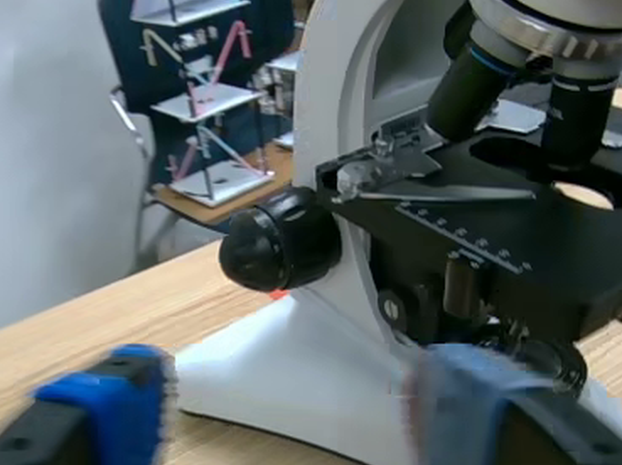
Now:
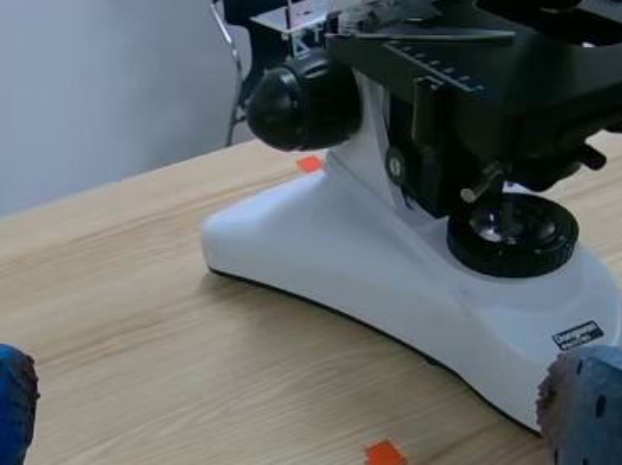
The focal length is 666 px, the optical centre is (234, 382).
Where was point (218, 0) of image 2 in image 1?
[117, 91]
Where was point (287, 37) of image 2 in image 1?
[188, 123]
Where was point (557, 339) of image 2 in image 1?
out of view
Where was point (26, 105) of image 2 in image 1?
out of view
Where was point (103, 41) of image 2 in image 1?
[2, 135]
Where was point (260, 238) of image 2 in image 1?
[239, 379]
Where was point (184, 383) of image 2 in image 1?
out of view
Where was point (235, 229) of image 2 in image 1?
[209, 371]
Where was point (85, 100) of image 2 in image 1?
out of view
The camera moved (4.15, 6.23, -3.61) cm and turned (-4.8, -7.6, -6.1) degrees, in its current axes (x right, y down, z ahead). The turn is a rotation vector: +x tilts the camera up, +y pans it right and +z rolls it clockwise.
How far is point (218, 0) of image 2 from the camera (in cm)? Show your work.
Match in image 1: (117, 91)
Lens distortion: small
With the camera's turn undone = (117, 91) rotated by (4.8, 7.6, 6.1) degrees = (239, 19)
Parallax in x = 239 - 218 = 21 px
Pixels from centre = 239 - 234 = 5 px
Depth = (focal length · move right - pixels from centre · move ahead) / parallax = (666 · 4.15 - 5 · (-3.61)) / 21 = (2763.9 - (-18.05)) / 21 = 2781.95 / 21 = 132.5 cm
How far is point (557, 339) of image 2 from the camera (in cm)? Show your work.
Match in image 1: out of view, so can't triangulate
Estimated depth ≈ 32.1 cm
